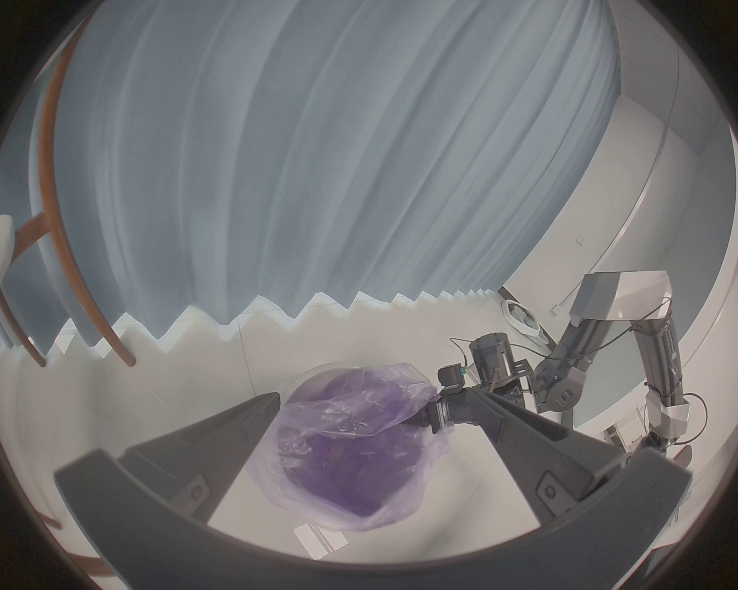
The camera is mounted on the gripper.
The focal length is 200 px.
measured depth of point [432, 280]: 38 in
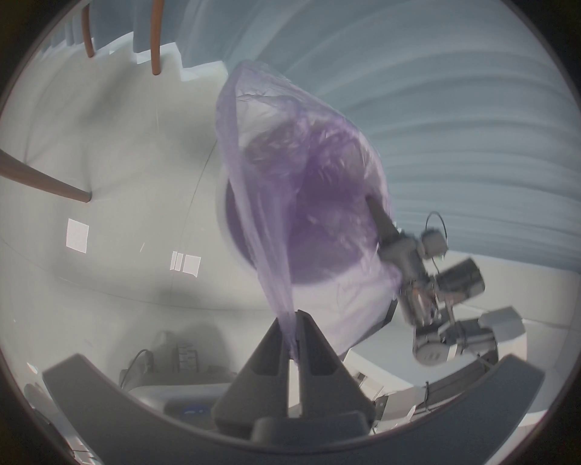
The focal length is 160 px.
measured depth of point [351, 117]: 18 in
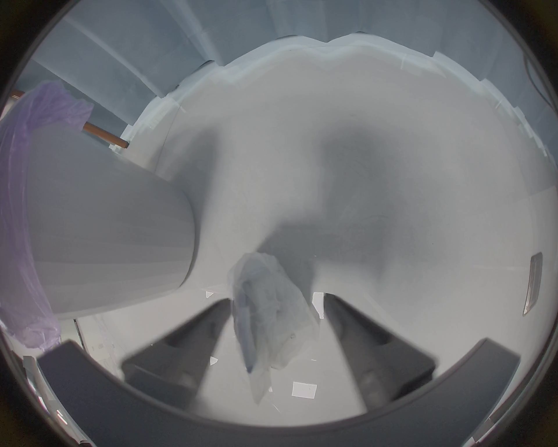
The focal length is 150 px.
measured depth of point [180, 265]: 6 in
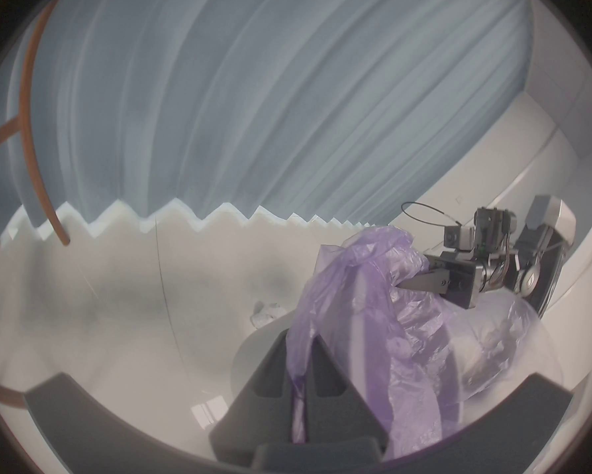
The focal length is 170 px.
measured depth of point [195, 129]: 15 in
